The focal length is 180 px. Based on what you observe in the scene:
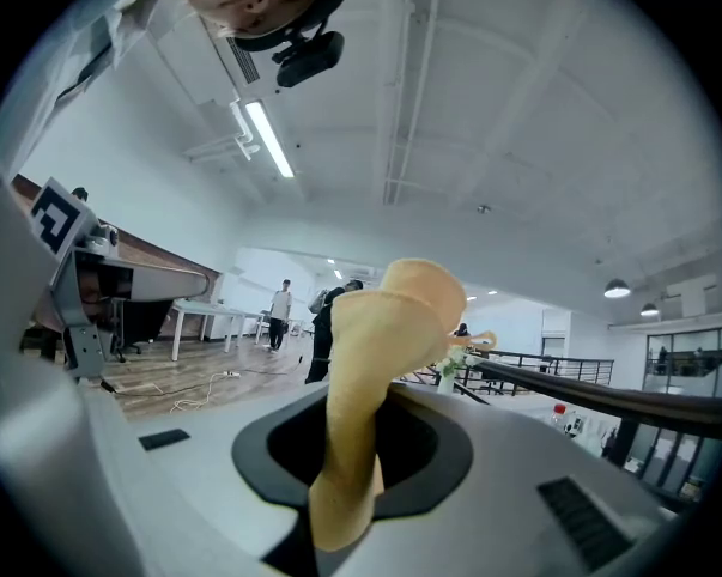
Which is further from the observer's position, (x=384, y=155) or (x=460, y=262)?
(x=460, y=262)

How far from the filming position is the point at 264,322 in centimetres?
467.6

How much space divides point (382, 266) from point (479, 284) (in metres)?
1.797

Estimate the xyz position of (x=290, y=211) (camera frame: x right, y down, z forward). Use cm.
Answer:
(-138.3, -152.8, 325.8)

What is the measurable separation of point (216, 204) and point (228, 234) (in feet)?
2.051

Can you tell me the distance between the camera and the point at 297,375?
2.725 metres

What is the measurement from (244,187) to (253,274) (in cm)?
197.5

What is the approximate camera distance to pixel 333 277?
5276mm

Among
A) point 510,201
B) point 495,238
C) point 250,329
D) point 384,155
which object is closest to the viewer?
point 384,155

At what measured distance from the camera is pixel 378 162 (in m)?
2.276

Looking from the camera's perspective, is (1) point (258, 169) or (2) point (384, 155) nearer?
(2) point (384, 155)

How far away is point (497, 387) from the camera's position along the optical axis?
3131 millimetres

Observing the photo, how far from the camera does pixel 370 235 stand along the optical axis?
10.243ft

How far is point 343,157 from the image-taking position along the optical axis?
236.7 cm

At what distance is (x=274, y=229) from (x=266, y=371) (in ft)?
8.506

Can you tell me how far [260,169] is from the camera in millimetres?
2529

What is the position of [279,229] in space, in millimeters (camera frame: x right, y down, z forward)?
(-1571, -1156, 3223)
